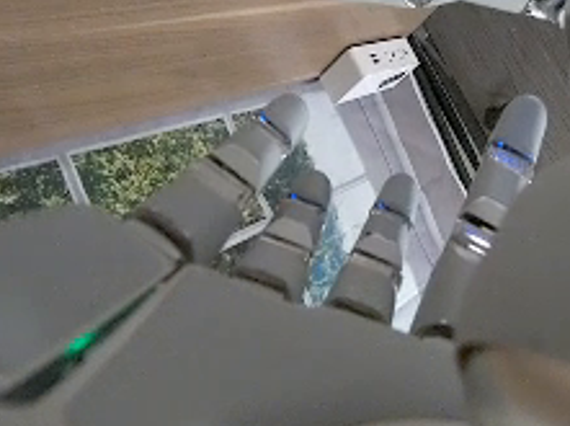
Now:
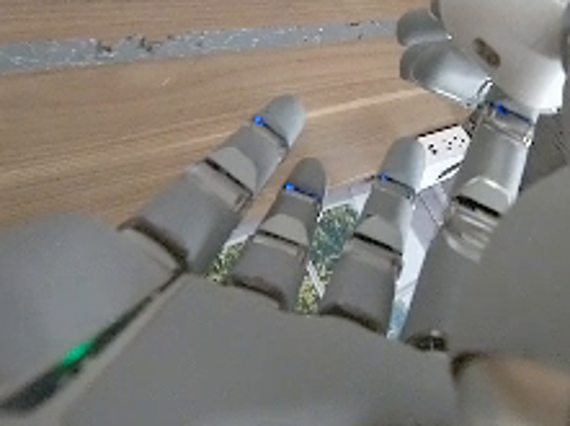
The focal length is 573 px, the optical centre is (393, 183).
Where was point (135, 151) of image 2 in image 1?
[65, 29]
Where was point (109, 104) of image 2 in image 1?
out of view
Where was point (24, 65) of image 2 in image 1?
out of view
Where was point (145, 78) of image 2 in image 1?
out of view
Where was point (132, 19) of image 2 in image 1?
out of view
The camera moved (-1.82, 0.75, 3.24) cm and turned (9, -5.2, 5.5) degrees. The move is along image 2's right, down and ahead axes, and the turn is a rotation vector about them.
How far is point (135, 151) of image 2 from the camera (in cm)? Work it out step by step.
Match in image 1: (65, 29)
Lens distortion: small, but non-square pixels can throw off triangulation
Depth by eye ~ 38.7 cm
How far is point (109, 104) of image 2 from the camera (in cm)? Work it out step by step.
Match in image 1: out of view, so can't triangulate
Depth by eye ~ 33.6 cm
